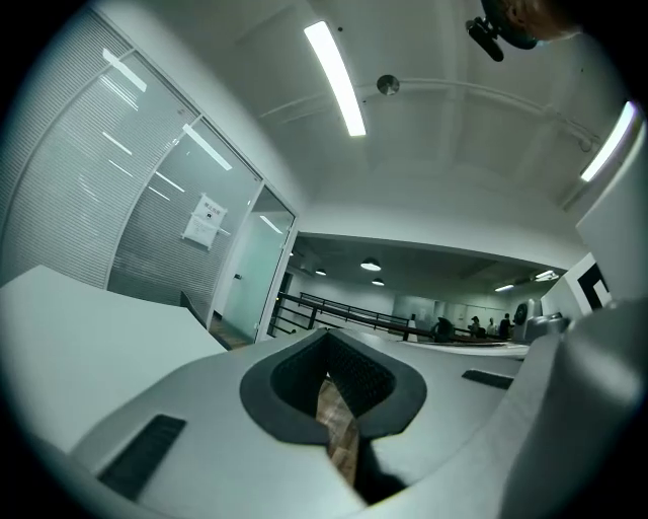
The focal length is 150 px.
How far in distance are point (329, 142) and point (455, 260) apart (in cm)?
553.1

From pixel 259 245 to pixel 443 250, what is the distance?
3.125 metres

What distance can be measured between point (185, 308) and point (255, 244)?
2072mm

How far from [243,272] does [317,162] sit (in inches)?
103.75

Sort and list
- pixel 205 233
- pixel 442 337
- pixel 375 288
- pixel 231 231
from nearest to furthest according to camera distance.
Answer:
pixel 442 337 → pixel 205 233 → pixel 231 231 → pixel 375 288

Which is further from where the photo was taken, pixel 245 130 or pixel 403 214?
pixel 403 214

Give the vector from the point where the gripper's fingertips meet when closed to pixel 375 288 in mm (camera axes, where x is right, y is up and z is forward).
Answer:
(2331, -1441, 6798)

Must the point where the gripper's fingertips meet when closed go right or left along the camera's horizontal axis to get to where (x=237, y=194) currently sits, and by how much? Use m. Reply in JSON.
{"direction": "left", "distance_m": 1.060}

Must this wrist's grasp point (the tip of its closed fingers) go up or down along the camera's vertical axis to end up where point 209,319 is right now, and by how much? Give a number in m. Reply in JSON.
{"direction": "down", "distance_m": 0.694}

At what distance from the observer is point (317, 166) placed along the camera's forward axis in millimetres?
2983

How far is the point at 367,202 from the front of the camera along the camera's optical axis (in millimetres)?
2565

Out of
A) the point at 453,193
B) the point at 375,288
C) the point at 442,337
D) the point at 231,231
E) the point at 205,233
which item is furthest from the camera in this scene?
the point at 375,288

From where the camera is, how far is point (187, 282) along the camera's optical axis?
1256 millimetres

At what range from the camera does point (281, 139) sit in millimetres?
2013

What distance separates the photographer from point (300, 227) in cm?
289.9

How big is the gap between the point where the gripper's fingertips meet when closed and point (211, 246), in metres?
1.846

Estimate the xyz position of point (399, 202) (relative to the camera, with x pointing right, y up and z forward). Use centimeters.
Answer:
(123.9, 90.6, 234.1)

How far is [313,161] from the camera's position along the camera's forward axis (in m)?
2.856

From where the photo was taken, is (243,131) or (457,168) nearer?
(243,131)

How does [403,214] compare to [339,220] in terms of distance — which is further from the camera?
[339,220]

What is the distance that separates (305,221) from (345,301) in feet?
17.421

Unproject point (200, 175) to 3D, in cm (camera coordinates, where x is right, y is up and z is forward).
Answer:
(-124.8, 81.2, 119.2)

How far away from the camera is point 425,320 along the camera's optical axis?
628.6cm

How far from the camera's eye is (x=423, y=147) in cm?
206.5

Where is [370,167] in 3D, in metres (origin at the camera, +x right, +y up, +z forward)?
(0.876, 1.729, 2.689)

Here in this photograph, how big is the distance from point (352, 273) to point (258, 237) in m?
5.144

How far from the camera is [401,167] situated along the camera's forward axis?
2.529 meters
